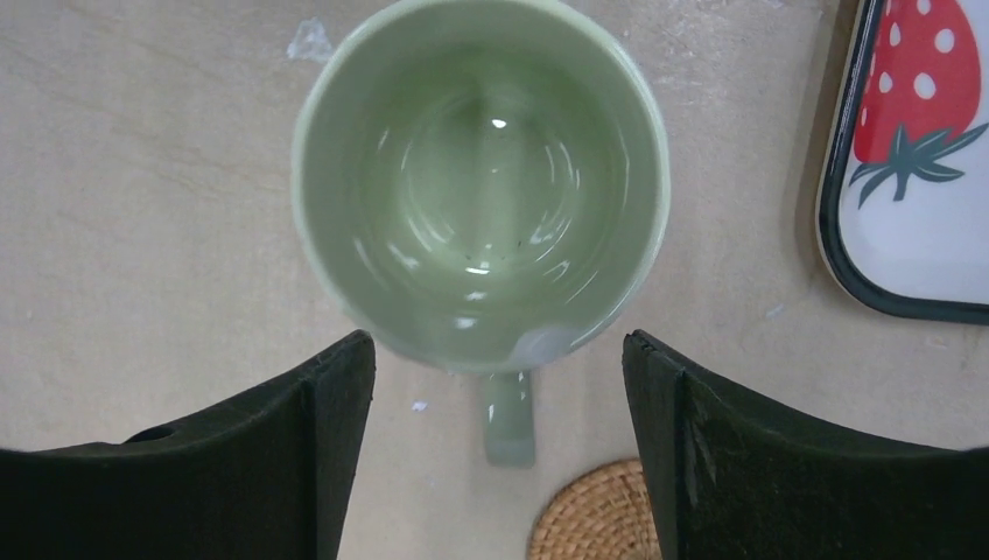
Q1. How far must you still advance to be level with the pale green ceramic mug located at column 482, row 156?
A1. The pale green ceramic mug located at column 482, row 156 is 8.3 cm ahead.

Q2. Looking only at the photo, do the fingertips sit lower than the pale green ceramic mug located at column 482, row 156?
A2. Yes.

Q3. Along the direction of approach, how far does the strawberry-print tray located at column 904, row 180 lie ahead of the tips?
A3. 7.4 cm or so.

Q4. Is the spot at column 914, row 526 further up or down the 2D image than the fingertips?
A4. In the 2D image, the spot at column 914, row 526 appears further down.

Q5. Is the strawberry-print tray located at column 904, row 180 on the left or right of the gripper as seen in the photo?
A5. The strawberry-print tray located at column 904, row 180? right.

